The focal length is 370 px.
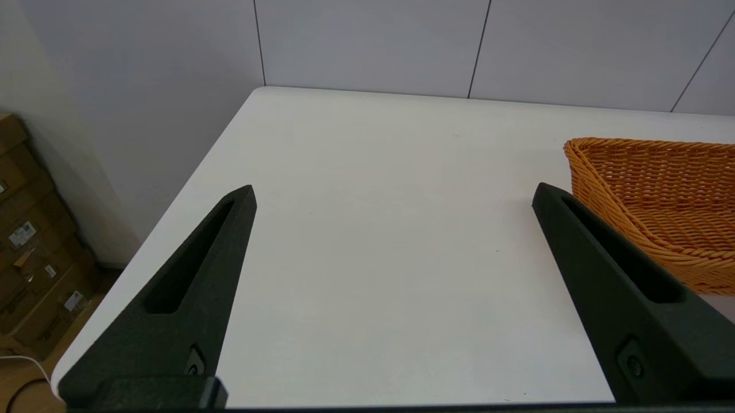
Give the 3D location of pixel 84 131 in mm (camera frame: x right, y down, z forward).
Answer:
(-626, -175, 795)

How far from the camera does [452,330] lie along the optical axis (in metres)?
0.331

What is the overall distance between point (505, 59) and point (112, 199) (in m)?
0.965

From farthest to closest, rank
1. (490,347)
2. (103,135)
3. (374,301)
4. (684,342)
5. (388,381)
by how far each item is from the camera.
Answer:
(103,135)
(374,301)
(490,347)
(388,381)
(684,342)

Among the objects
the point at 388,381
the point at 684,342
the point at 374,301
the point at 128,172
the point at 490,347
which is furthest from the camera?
the point at 128,172

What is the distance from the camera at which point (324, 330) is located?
32.2 cm

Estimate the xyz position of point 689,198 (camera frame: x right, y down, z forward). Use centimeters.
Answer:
(40.3, -1.6, 46.7)

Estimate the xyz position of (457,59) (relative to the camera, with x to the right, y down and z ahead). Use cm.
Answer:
(15.3, -27.4, 66.6)

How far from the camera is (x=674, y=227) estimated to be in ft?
1.465

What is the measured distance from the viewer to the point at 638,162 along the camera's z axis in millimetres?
443

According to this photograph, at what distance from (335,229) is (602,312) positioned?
0.342 metres

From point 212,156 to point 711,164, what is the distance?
63.3cm

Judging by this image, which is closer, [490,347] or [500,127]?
[490,347]

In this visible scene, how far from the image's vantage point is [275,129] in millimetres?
574

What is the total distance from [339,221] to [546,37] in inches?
19.96

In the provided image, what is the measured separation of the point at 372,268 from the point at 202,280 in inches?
11.96

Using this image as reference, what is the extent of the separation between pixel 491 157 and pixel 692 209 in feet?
0.853

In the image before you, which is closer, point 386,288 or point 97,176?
point 386,288

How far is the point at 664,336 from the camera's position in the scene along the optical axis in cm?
6.9

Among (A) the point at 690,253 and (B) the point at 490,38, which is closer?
(A) the point at 690,253

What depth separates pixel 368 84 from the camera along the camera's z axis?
0.697m

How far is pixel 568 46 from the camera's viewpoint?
2.121ft

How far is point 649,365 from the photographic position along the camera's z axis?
7.3 centimetres
